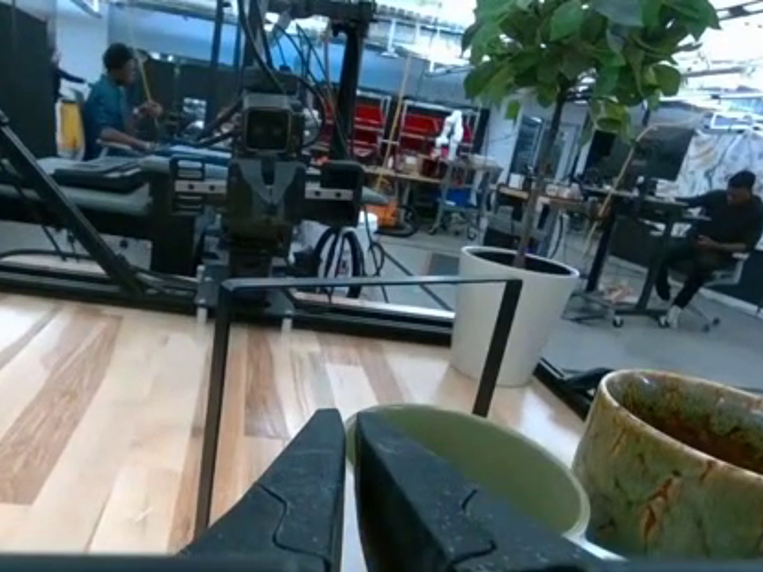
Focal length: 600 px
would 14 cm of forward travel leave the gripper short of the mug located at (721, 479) No.
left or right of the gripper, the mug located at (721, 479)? Right.
